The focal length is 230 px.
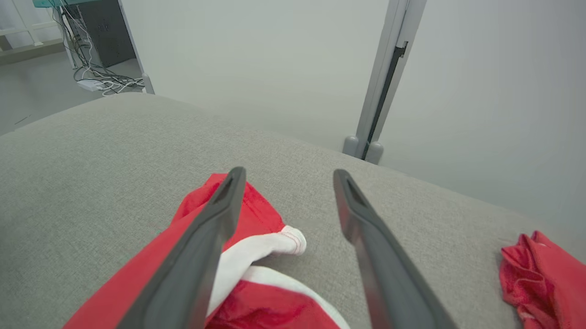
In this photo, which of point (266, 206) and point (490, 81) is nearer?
point (266, 206)

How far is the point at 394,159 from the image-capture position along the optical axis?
2.069 feet

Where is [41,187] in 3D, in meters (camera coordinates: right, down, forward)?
(-0.331, 0.036, 0.280)

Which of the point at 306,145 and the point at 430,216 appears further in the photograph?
the point at 306,145

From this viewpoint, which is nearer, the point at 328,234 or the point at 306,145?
the point at 328,234

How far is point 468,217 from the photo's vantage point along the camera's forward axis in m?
0.29

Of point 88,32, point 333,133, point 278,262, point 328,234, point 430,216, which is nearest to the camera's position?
point 278,262

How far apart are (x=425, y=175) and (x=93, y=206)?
2.287 feet

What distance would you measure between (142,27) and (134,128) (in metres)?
0.70

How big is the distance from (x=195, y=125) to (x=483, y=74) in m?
0.58

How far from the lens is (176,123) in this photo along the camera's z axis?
439mm

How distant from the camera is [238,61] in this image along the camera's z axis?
71.3 centimetres

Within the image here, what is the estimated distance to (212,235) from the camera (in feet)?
0.23

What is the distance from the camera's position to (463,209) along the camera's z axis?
30.2cm

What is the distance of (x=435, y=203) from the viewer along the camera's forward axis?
1.006ft

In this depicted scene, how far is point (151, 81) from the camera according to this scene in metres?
1.01

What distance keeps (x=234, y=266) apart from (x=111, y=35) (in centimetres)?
219.9

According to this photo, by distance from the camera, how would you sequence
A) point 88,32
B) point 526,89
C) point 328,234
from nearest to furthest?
point 328,234 → point 526,89 → point 88,32

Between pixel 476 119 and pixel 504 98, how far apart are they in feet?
0.20

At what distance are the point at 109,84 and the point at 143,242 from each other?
5.865 ft

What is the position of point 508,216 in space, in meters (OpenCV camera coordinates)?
(0.305, 0.080, 0.302)

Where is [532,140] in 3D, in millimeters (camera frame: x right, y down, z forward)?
(510, -40, 453)

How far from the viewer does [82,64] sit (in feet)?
5.65
